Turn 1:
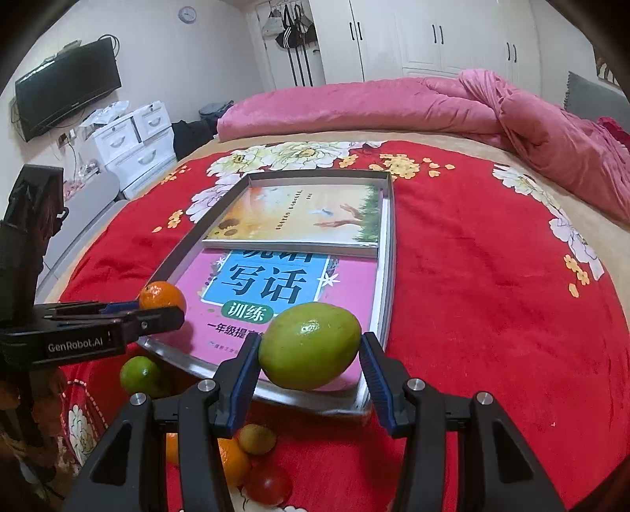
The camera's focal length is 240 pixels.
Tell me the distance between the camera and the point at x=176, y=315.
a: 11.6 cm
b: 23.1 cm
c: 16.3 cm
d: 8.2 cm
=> c
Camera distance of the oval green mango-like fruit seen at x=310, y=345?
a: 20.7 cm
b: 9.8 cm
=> b
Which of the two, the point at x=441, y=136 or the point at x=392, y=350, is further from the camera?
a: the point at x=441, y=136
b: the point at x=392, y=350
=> a
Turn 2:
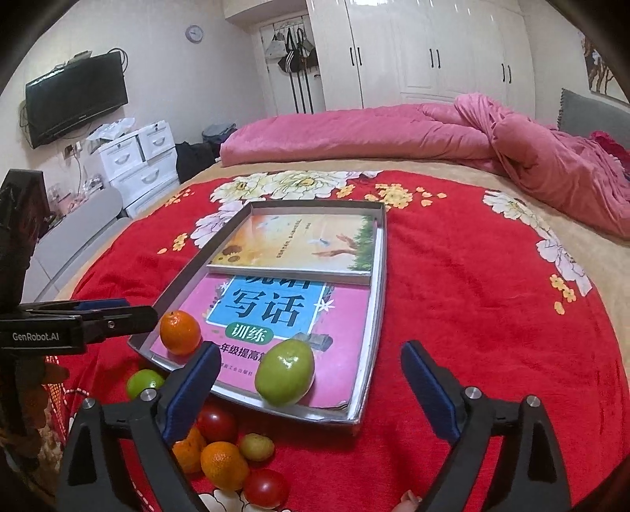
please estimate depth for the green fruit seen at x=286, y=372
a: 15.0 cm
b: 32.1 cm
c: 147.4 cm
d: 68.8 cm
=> a
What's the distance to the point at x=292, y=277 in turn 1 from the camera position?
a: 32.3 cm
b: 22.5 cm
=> b
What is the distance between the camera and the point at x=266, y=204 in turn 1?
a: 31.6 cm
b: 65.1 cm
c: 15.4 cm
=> a
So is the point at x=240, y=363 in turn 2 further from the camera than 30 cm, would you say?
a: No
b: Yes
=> a
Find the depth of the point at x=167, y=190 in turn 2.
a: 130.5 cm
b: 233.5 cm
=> a
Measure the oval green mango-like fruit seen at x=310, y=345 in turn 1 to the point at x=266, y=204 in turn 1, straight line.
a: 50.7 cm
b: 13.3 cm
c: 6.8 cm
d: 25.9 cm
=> d
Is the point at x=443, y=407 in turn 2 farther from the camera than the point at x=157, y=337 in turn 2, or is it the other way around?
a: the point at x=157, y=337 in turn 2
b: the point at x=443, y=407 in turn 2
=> a
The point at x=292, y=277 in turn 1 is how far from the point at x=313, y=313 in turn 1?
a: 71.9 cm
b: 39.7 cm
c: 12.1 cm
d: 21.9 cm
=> c
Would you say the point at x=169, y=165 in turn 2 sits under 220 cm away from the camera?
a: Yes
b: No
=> a
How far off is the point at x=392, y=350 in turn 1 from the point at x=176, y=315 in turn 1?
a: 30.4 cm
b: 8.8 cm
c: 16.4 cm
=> c
